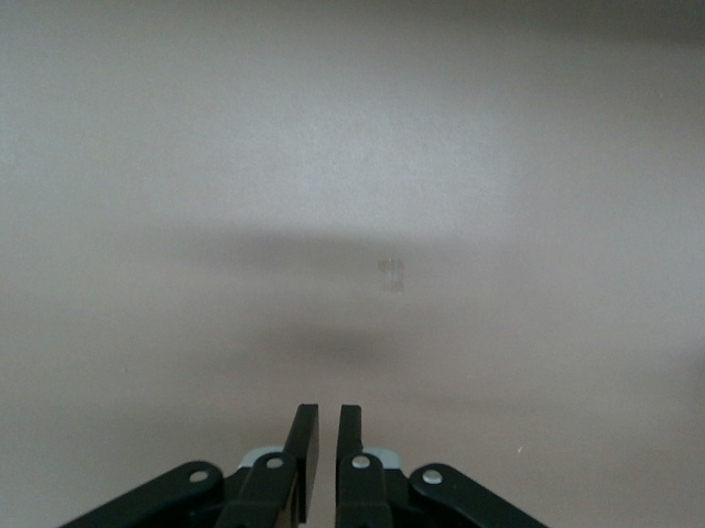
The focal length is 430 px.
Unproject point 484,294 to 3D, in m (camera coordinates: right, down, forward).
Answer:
(0.114, 0.023, 0.378)

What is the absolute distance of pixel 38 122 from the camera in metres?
0.35

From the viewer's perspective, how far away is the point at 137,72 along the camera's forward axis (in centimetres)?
34.3

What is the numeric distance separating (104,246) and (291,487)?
0.34 meters

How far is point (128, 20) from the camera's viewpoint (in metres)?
0.34

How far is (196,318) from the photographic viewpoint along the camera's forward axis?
0.38 meters

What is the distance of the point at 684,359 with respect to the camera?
15.39 inches

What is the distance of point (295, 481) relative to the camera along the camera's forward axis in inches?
4.46

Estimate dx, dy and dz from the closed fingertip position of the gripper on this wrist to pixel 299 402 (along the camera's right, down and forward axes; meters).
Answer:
(-0.042, 0.061, 0.229)

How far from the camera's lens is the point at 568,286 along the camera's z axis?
0.38 meters

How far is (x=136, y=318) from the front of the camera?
37.9cm

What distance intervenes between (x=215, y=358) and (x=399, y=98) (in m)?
0.28

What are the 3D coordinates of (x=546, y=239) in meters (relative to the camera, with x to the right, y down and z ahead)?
(0.166, -0.026, 0.371)

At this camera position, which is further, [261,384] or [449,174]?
[261,384]

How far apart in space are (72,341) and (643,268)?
1.693 feet

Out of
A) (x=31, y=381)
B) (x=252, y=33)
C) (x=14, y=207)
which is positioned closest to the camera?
(x=252, y=33)

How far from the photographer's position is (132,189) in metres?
0.36

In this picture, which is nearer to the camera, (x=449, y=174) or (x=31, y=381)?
(x=449, y=174)

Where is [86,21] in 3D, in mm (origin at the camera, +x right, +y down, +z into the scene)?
(-214, -197, 337)

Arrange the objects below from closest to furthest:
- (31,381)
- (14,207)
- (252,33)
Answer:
(252,33)
(14,207)
(31,381)

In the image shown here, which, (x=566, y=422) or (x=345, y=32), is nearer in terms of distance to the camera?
(x=345, y=32)

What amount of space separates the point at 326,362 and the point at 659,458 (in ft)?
1.10

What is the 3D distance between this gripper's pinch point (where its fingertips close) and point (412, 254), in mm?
228

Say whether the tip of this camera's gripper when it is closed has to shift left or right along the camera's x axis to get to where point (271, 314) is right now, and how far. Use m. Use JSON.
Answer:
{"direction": "left", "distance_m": 0.065}

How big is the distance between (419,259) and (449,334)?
75mm

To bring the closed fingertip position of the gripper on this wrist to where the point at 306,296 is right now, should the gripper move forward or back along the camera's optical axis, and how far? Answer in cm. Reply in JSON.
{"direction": "forward", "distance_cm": 21.2}

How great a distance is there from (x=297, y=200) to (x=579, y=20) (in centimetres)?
27.0
